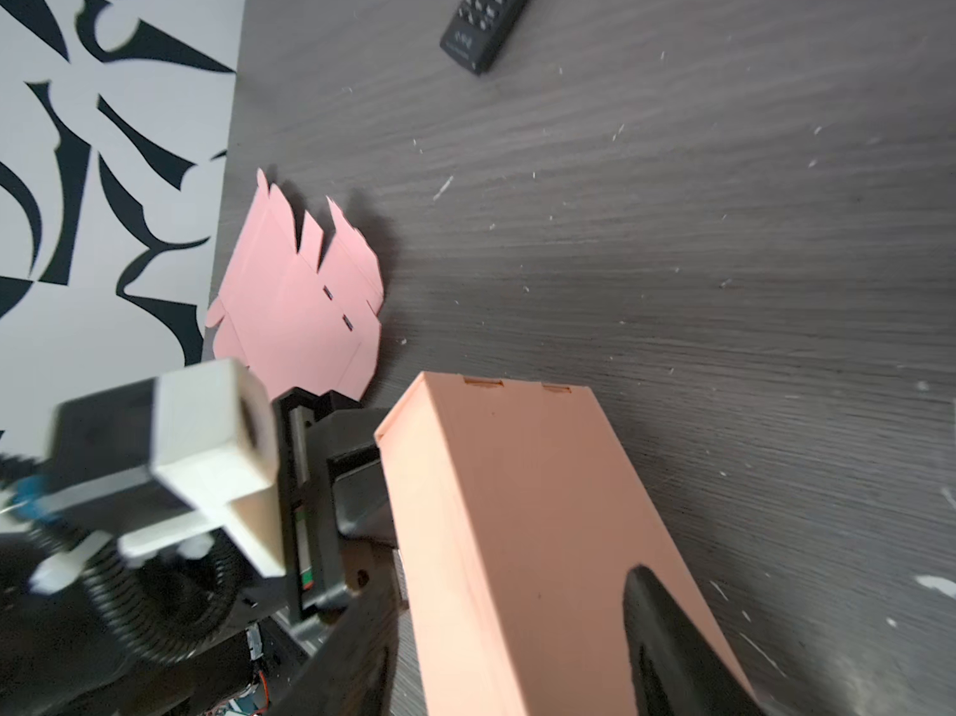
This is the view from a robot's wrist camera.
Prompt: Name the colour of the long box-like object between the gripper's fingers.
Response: It is a peachy, light orange colour.

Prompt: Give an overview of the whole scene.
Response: A robotic arm or gripper reaches in from the lower left over a worn, scuffed wood-grain surface, with a long box-like object between its dark fingers. A flat cut-out piece with jagged edges and a handheld remote also lie on the surface. At the upper left is a pale area with bold, curving shapes on it.

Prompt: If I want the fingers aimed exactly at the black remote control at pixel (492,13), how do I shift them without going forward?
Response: Left by 0.4 inches, up by 5.7 inches.

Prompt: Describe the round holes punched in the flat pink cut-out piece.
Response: The openings in the pink piece are not round; they are small rectangular slots.

